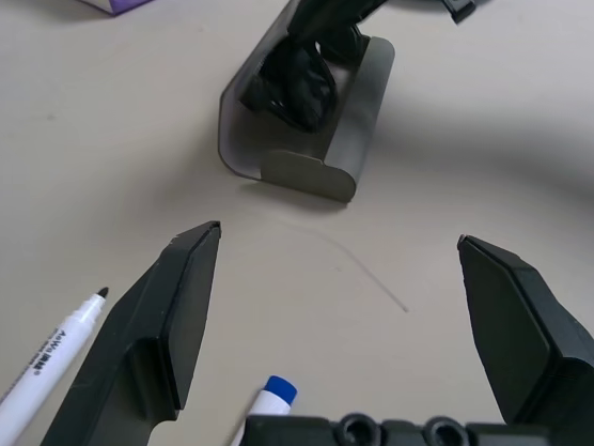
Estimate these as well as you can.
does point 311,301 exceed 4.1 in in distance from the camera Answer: Yes.
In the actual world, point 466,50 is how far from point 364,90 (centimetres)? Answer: approx 16.2 cm
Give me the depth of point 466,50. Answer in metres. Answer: I'd say 0.379 m.
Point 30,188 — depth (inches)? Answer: Roughly 9.7 in.
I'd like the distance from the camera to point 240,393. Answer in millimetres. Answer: Its depth is about 187 mm.
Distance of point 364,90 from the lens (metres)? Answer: The camera is 0.281 m from point 364,90.
